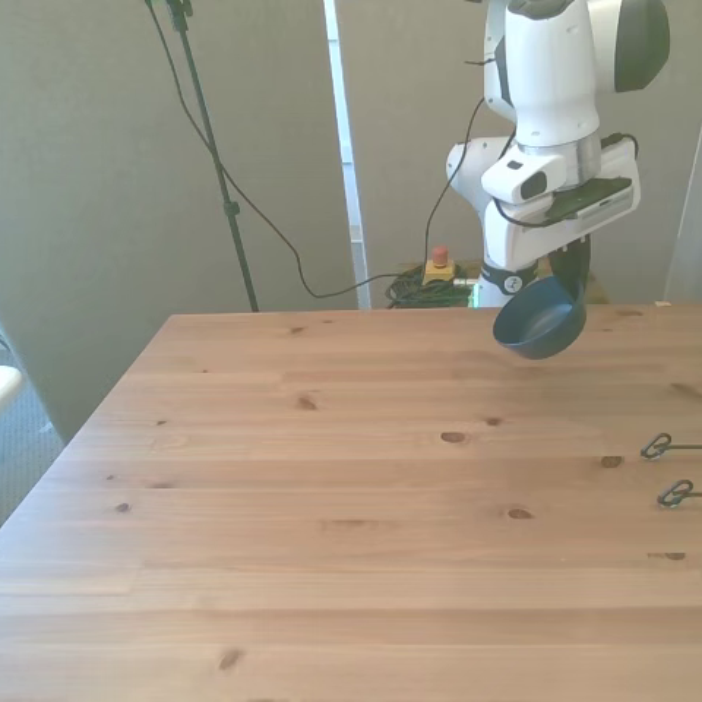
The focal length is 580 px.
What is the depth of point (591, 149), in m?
0.593
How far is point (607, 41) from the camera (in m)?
0.593
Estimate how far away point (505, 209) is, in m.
0.614
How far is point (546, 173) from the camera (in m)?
0.591
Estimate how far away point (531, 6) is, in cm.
52.8
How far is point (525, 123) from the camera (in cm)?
58.8
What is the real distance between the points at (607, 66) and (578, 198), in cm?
13.6
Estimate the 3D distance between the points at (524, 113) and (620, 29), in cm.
13.4
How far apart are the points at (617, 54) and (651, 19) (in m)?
0.043
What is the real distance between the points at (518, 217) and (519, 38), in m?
0.167
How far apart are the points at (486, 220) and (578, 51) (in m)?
0.186
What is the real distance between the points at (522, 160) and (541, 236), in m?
0.086
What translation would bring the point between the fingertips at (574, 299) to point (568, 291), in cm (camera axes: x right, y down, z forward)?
-1.2, -0.8, -1.8
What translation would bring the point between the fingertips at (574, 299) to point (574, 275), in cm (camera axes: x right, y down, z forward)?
-0.9, -2.6, -3.5
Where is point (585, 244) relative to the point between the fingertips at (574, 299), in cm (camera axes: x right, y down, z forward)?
0.1, -6.1, -4.9
